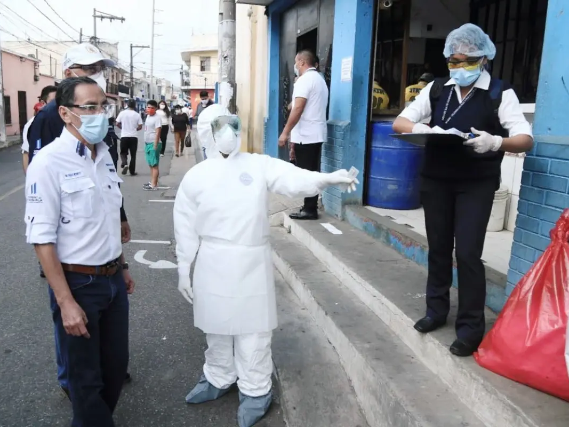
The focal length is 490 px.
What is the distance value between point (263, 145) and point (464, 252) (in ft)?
27.4

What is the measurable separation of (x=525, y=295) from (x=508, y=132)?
82 cm

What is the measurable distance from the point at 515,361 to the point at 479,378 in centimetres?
18

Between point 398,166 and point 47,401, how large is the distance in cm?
395

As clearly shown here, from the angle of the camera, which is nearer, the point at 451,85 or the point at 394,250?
the point at 451,85

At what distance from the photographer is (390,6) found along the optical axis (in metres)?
5.68

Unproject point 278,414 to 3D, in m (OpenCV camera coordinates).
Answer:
(-0.03, 1.11, 2.72)

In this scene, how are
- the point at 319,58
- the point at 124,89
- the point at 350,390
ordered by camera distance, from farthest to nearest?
the point at 124,89 > the point at 319,58 > the point at 350,390

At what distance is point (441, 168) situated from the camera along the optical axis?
2.52 metres

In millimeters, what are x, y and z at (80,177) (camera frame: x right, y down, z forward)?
(-855, -151, 2088)

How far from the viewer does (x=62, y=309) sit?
2.02m

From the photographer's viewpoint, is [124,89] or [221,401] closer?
[221,401]

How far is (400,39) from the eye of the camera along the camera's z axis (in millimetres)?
5933

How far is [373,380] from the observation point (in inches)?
101

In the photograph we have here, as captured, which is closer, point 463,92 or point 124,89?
point 463,92

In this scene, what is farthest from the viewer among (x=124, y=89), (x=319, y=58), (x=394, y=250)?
(x=124, y=89)

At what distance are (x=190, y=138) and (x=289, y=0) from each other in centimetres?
902

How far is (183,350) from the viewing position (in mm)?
3420

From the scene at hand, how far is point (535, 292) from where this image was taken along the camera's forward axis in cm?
213

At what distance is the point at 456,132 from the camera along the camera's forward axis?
2.14 metres

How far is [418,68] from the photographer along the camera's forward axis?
6754mm

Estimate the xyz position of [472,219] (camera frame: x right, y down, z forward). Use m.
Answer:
(0.94, 0.03, 2.45)

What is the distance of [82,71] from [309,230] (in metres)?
2.64
